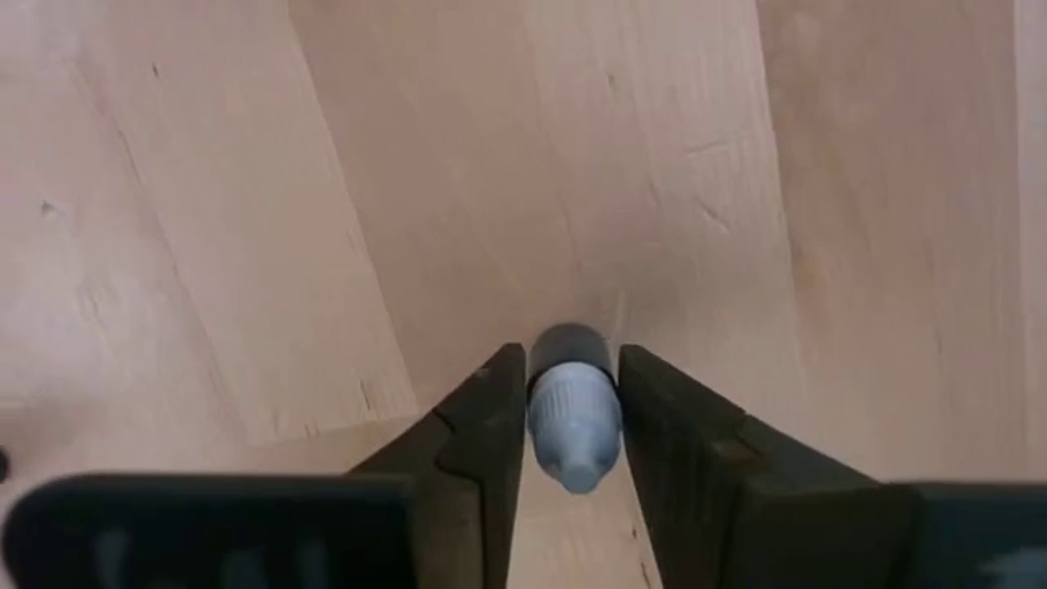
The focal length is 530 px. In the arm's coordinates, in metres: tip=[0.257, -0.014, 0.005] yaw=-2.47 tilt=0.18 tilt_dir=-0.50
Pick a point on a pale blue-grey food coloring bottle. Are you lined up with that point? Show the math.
Pale blue-grey food coloring bottle: pixel (571, 419)
Going straight down, the gripper lands at: (573, 383)
Offset right in the image ≈ -0.001 m
Offset up in the image ≈ 0.001 m
Image right, in the arm's axes = (cos(yaw), sin(yaw)) = (cos(-2.47), sin(-2.47)) = (-0.783, -0.622)
Image up, in the arm's axes = (-sin(yaw), cos(yaw)) = (0.622, -0.783)
Move = offset right * image right + offset up * image up = -0.001 * (-0.783, -0.622) + 0.001 * (0.622, -0.783) = (0.001, 0.000) m
Target = tip + move = (0.257, -0.014) + (0.001, 0.000) = (0.258, -0.014) m
Length of the move = sqrt(0.001^2 + 0.000^2) = 0.001 m
Lined up (within 0.02 m)? 0.001 < 0.02, so yes
